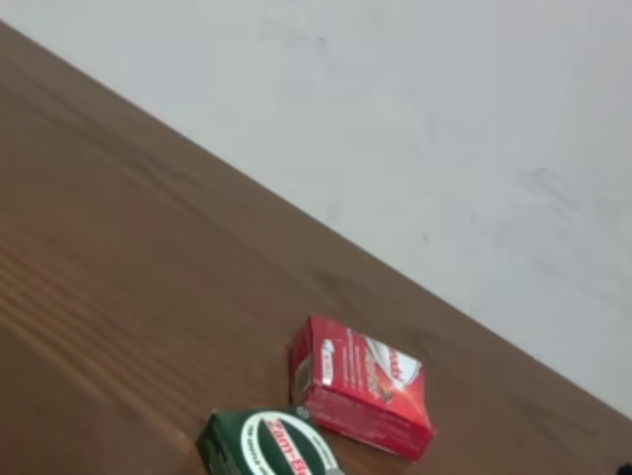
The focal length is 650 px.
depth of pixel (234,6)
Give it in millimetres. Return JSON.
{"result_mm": 591}

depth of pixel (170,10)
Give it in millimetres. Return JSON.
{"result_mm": 605}

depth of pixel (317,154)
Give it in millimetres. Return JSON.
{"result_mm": 620}

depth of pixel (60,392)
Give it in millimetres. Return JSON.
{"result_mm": 308}

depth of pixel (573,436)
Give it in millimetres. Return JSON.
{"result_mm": 546}

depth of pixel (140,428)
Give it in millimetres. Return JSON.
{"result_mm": 316}

